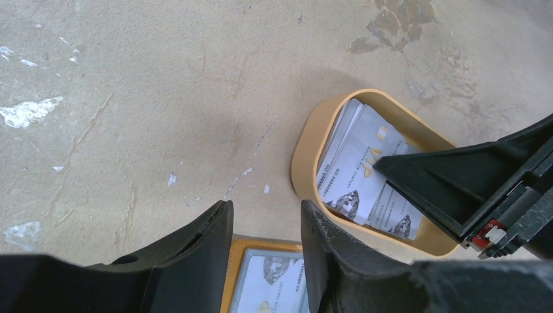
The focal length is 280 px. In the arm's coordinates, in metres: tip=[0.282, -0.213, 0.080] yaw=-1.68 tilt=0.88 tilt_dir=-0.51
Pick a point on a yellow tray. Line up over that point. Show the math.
Yellow tray: at (432, 242)
Spot straight below the gripper: (230, 188)
Error right in the image ≈ 0.196 m
Error up in the image ≈ -0.062 m
Image right, in the arm's axes = (cos(yaw), sin(yaw)) = (cos(-1.68), sin(-1.68)) = (-0.109, -0.994)
Image up, in the arm's axes = (-sin(yaw), cos(yaw)) = (0.994, -0.109)
Move = error right × image right + error up × image up = 0.196 × (-0.109, -0.994) + (-0.062) × (0.994, -0.109) = (-0.083, -0.188) m
New position = tip + move = (0.282, -0.213) + (-0.083, -0.188) = (0.199, -0.401) m
Distance to move = √((-0.083)² + (-0.188)²) = 0.206 m
Lined up before the move (within 0.02 m)? 0.206 ≥ 0.02, so no
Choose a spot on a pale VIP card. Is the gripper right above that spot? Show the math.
Pale VIP card: at (271, 289)
Spot straight below the gripper: (230, 188)
Error right in the image ≈ 0.031 m
Error up in the image ≈ -0.081 m
Image right, in the arm's axes = (cos(yaw), sin(yaw)) = (cos(-1.68), sin(-1.68)) = (-0.109, -0.994)
Image up, in the arm's axes = (-sin(yaw), cos(yaw)) = (0.994, -0.109)
Move = error right × image right + error up × image up = 0.031 × (-0.109, -0.994) + (-0.081) × (0.994, -0.109) = (-0.084, -0.022) m
New position = tip + move = (0.282, -0.213) + (-0.084, -0.022) = (0.198, -0.235) m
Distance to move = √((-0.084)² + (-0.022)²) = 0.087 m
Lined up (within 0.02 m)? 0.087 ≥ 0.02, so no
